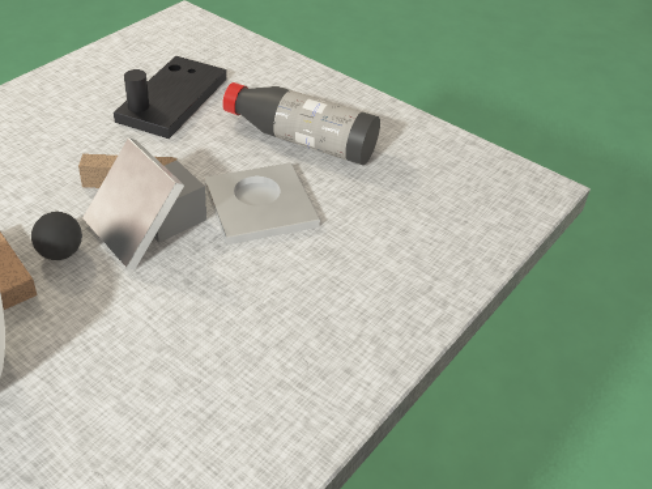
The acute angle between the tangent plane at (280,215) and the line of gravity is 90°.
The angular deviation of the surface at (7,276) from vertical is 90°.
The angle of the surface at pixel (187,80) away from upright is 89°.
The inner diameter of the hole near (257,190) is 4 cm.
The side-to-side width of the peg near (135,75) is 2 cm.
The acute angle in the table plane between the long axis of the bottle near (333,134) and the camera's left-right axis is 25°.
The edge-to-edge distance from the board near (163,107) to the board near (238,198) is 8 cm.
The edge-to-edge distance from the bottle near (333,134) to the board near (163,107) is 4 cm.
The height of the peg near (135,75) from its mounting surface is 4 cm.
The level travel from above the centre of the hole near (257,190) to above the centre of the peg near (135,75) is 17 cm.
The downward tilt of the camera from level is 44°.
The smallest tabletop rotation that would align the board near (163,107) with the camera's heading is 19°.
